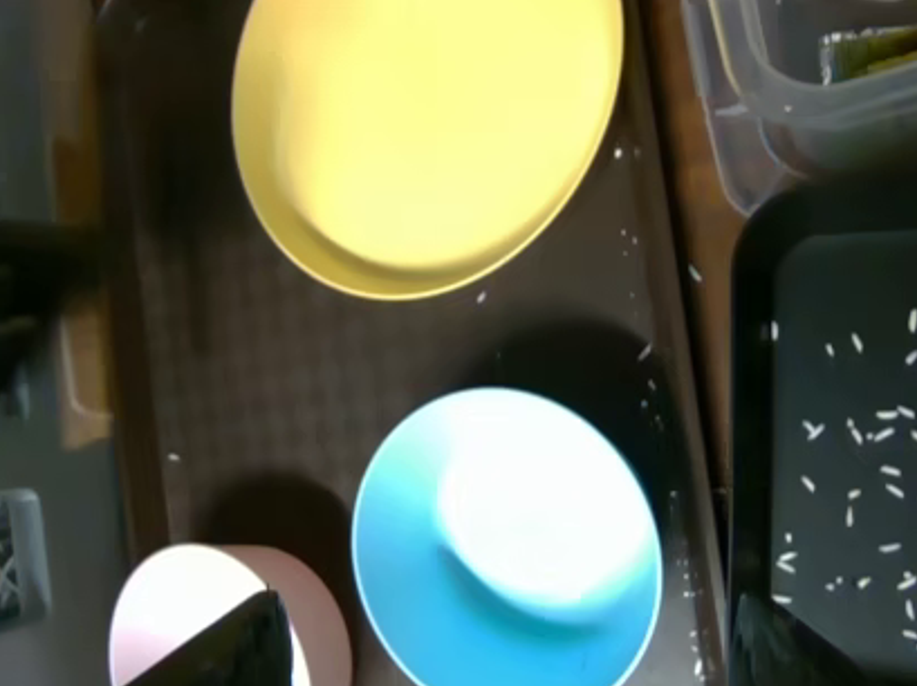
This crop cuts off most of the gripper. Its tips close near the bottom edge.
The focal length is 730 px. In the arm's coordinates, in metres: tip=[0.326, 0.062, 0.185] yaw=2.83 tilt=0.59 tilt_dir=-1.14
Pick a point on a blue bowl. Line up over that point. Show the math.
Blue bowl: at (505, 557)
Where the gripper would land: (716, 482)
Gap right in the image ≈ -0.084 m
Gap up in the image ≈ -0.036 m
Image right, in the arm's axes = (cos(yaw), sin(yaw)) = (cos(2.83), sin(2.83)) = (-0.952, 0.307)
Image up, in the arm's axes = (-sin(yaw), cos(yaw)) = (-0.307, -0.952)
Move = gap right · image right + gap up · image up = -0.084 · (-0.952, 0.307) + (-0.036) · (-0.307, -0.952) = (0.091, 0.008) m
New position = tip + move = (0.326, 0.062) + (0.091, 0.008) = (0.417, 0.070) m
Length of the move = √(0.091² + 0.008²) = 0.091 m
Already lined up (within 0.02 m)? 0.091 ≥ 0.02, so no
